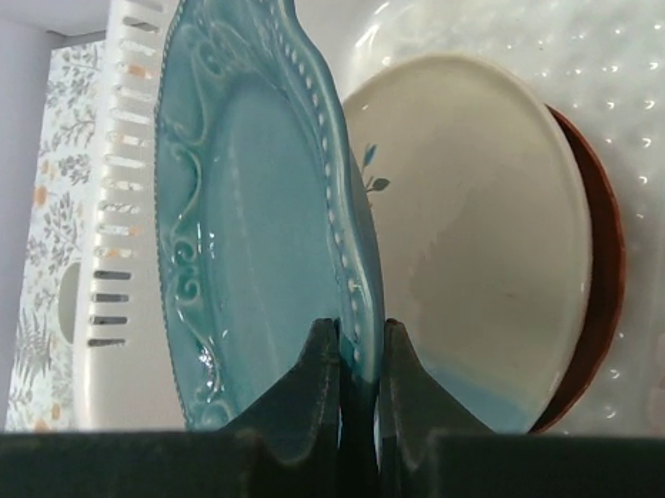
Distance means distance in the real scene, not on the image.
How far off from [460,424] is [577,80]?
24.5cm

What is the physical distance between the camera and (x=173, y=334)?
26.7 cm

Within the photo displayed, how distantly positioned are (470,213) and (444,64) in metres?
0.074

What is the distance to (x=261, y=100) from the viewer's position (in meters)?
0.187

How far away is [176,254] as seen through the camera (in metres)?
0.265

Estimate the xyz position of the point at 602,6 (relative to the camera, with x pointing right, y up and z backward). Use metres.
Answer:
(0.132, 0.119, -0.267)

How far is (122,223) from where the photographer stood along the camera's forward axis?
0.983 feet

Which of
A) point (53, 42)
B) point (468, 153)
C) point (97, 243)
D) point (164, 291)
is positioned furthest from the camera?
point (53, 42)

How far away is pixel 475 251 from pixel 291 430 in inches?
6.89

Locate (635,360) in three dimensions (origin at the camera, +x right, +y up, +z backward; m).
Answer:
(0.138, -0.051, -0.244)

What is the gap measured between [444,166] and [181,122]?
0.380ft

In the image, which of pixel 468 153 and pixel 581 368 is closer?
pixel 581 368

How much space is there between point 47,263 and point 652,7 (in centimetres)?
69.2

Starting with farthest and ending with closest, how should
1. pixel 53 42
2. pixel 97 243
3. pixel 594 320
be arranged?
pixel 53 42 > pixel 97 243 > pixel 594 320

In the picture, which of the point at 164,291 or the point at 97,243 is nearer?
the point at 164,291

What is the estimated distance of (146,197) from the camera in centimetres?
30.6

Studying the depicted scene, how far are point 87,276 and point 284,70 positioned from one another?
0.200 m

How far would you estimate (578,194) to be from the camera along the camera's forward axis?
0.199m

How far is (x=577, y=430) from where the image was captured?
259 mm

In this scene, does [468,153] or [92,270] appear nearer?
[468,153]

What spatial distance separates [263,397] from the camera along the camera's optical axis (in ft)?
0.306

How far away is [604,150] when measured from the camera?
26.2 centimetres

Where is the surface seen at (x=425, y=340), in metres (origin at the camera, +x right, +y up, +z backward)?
(0.043, -0.042, -0.254)
